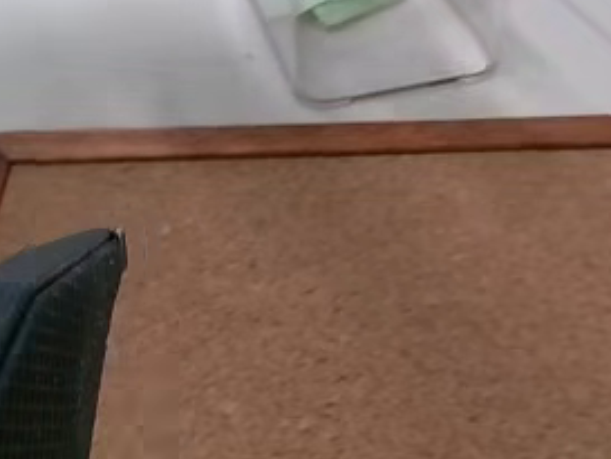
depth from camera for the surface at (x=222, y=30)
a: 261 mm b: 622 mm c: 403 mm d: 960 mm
c

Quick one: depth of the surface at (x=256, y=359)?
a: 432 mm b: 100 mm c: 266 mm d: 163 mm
c

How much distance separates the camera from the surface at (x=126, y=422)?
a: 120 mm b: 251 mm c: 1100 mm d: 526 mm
b

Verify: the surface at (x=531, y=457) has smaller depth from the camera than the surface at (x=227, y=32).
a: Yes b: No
a

